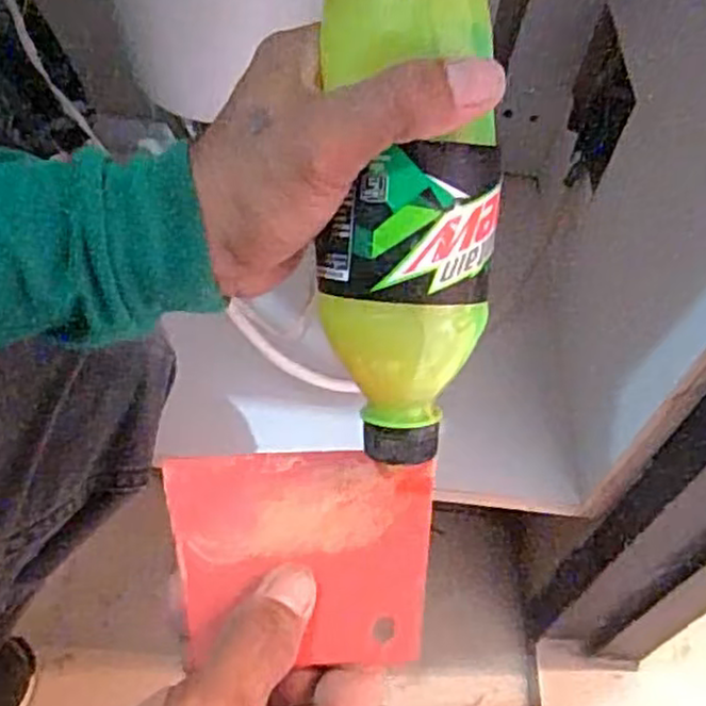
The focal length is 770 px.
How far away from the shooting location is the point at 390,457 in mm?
304

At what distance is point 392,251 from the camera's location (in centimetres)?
27.0

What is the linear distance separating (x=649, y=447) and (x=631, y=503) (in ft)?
0.176

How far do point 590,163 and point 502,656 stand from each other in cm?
44.5

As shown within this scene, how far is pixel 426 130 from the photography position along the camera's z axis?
0.252 m

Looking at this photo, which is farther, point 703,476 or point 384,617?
point 703,476

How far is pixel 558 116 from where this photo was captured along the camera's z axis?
2.373 ft

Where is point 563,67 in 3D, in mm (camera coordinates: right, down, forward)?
(188, -255, 677)

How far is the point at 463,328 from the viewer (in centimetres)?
29.0

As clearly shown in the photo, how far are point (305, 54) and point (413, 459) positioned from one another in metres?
0.162

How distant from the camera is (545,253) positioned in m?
0.679

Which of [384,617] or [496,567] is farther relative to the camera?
[496,567]

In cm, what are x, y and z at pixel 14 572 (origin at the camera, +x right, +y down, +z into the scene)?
(-18.3, 11.7, 41.9)

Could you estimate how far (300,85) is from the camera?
280mm

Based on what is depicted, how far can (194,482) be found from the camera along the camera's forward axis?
0.323 m

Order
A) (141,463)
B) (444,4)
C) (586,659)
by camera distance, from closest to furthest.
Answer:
(444,4) < (141,463) < (586,659)

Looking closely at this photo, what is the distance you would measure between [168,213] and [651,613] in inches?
20.50

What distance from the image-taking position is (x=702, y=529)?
1.698ft

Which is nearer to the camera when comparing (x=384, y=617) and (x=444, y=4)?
(x=444, y=4)

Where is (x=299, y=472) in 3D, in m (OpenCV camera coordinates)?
(-0.022, 0.049, 0.323)

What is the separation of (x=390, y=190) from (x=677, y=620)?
51.1 centimetres

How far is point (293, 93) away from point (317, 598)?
19.2 cm

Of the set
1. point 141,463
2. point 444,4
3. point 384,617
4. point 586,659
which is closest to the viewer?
point 444,4
